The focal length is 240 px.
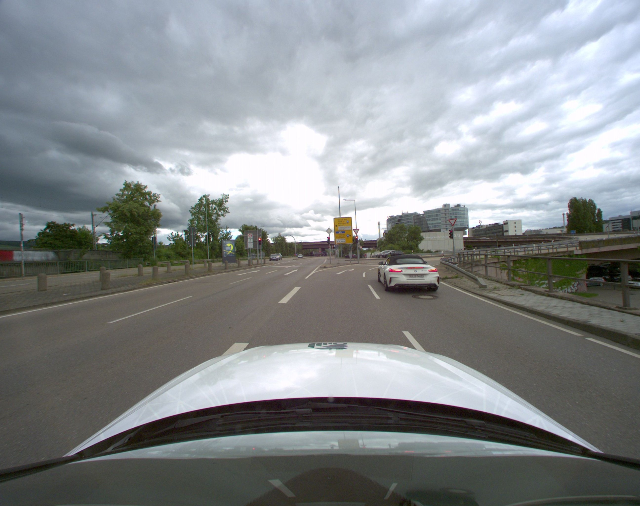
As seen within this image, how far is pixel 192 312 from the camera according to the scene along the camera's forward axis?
6.11m

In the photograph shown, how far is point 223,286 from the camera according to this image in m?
10.5

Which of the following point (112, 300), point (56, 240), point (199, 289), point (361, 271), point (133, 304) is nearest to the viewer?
point (133, 304)

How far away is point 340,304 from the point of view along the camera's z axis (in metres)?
6.78

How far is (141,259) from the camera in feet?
96.4

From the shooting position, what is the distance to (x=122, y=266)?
87.7ft

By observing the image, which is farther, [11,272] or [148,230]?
[148,230]

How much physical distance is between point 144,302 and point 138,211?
26058 mm

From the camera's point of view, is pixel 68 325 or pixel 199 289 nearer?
pixel 68 325

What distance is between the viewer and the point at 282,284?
10.7 m

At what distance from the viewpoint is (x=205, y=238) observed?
161 feet

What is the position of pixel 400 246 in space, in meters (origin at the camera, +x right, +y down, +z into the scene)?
(22.69, -1.59, 71.21)

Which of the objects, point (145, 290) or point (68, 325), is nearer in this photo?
point (68, 325)

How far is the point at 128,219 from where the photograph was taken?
27843 millimetres

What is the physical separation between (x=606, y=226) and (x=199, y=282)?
73033 mm

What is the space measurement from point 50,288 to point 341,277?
13144mm

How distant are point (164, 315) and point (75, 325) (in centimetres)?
165

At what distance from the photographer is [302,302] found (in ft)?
23.5

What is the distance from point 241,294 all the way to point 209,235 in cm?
4492

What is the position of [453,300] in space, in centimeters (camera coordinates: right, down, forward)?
(382, 144, 710)

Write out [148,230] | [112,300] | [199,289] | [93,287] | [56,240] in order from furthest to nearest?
[56,240]
[148,230]
[93,287]
[199,289]
[112,300]

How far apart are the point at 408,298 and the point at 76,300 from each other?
10.8 meters

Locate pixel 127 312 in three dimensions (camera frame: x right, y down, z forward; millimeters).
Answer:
(-5132, 1557, 6224)
